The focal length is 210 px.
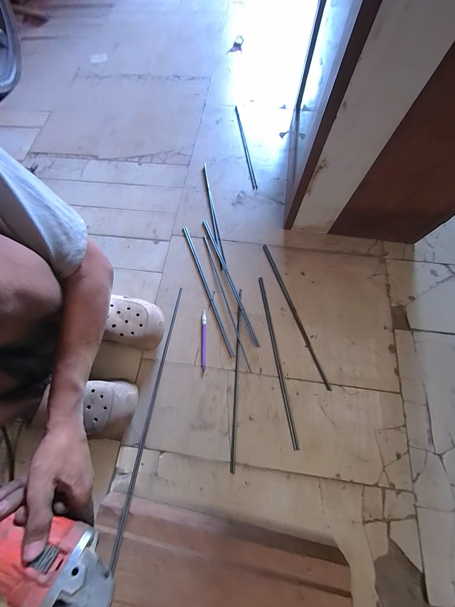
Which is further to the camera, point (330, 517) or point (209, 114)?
point (209, 114)

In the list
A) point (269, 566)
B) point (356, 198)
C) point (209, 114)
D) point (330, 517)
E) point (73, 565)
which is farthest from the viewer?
point (209, 114)

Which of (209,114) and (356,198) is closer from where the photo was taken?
(356,198)

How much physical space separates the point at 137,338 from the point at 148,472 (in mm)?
276

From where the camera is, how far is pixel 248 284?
551 millimetres

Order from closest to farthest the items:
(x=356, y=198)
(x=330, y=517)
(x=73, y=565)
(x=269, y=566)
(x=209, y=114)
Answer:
1. (x=73, y=565)
2. (x=269, y=566)
3. (x=330, y=517)
4. (x=356, y=198)
5. (x=209, y=114)

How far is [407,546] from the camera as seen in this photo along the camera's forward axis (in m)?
0.39

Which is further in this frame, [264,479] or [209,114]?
[209,114]

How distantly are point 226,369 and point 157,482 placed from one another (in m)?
0.26

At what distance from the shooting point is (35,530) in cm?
21.3

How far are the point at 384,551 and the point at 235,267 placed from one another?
0.64 m

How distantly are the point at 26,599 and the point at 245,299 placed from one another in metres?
0.51

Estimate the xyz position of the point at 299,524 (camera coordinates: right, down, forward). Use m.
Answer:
(0.137, 0.422, 0.398)

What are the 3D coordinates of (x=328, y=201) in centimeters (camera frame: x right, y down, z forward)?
(24.1, -24.4, 49.9)

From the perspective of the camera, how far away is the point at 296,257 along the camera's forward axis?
23.08 inches

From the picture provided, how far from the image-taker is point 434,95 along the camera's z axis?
31.0 cm

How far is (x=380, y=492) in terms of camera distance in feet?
1.35

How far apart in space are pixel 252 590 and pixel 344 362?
43.2 centimetres

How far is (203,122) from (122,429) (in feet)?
3.35

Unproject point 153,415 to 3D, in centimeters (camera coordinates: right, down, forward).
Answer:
(-16.4, 24.6, 45.9)

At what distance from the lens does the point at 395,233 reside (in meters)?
0.56

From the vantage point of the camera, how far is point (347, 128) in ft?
1.22

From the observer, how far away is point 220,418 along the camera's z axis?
1.500ft
